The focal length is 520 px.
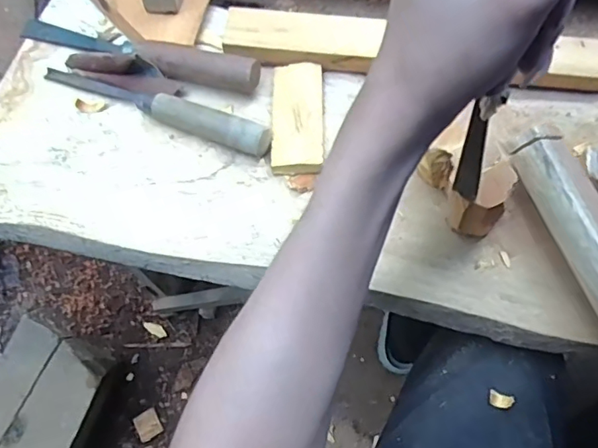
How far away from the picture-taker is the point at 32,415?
0.81 meters

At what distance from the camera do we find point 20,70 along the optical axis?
531 mm

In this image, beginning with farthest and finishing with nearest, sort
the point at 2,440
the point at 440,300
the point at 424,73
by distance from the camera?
the point at 2,440, the point at 440,300, the point at 424,73

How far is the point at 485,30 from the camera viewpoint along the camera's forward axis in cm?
19.6

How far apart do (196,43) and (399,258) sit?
0.29 m

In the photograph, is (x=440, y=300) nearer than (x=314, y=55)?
Yes

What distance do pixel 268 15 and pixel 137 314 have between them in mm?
739

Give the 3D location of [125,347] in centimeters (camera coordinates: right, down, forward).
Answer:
(-34.5, 24.7, 104.1)

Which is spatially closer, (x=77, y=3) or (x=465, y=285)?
(x=465, y=285)

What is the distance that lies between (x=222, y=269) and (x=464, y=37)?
30.7cm

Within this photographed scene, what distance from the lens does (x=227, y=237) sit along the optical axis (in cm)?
46.2

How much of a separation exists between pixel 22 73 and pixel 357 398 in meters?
0.78

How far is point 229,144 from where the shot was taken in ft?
1.59

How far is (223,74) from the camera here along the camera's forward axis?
0.48 meters

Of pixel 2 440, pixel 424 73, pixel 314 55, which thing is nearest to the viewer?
pixel 424 73

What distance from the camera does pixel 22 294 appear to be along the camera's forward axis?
108.4 centimetres

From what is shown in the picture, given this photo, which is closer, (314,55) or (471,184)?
(471,184)

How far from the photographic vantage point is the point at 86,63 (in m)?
0.51

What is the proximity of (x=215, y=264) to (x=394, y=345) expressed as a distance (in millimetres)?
619

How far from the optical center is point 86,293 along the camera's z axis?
42.45 inches

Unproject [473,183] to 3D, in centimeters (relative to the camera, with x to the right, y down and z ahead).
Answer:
(12.7, -3.0, 38.3)

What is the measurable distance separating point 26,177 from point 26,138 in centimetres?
4.3

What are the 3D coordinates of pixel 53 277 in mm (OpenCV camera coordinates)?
(-514, 113, 1095)
